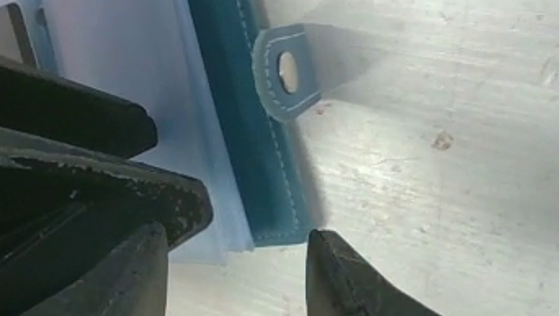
Looking through the camera, the holder at (231,58) is about 0.21 metres away.
The surface at (478,7) appears at a camera distance of 0.18 metres.
Between the surface at (487,234) and the surface at (30,297), the greater distance from the camera belongs to the surface at (487,234).
From where the picture was taken, the surface at (344,90) is about 0.20 metres away.
The range from the camera to the surface at (97,76) is 0.22 metres.
Seen from the camera, the surface at (160,59) lies at a depth of 0.21 metres.
